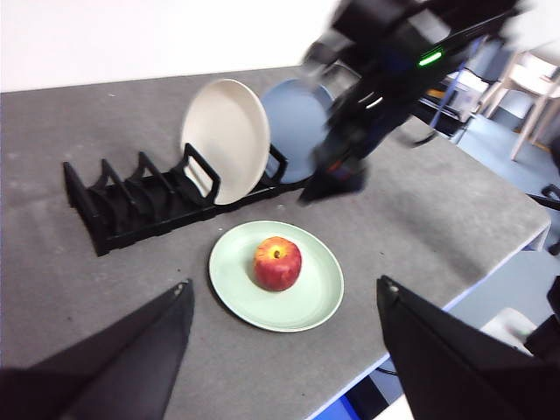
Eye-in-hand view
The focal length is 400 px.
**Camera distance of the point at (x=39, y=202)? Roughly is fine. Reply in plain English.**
I'd estimate 23 inches.

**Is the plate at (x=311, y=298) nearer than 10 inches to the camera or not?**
No

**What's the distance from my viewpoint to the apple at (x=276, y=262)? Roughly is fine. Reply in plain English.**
Roughly 21 inches from the viewpoint.

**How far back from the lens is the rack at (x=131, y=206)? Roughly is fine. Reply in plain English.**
Looks like 24 inches.

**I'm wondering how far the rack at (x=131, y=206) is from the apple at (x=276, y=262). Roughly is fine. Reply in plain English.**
~10 inches

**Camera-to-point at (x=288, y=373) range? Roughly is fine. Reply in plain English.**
Looks like 20 inches.

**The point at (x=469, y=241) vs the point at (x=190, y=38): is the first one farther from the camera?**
No

